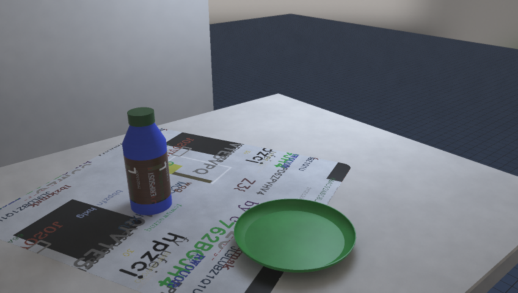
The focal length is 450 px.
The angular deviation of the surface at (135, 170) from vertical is 0 degrees.
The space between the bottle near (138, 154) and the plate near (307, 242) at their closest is 9.8 centimeters.
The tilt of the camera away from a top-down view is 66 degrees.
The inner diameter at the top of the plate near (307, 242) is 13.0 centimeters.
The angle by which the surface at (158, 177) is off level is 90 degrees.
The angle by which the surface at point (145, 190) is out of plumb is 0 degrees.
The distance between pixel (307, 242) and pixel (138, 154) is 21.1 centimeters.
